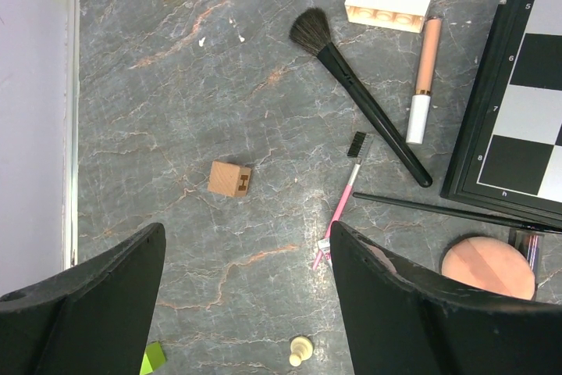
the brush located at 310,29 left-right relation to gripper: Right
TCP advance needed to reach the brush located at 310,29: 22.5cm
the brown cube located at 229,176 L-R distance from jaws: Left 1.6cm
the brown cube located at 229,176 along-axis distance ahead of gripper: 13.2cm
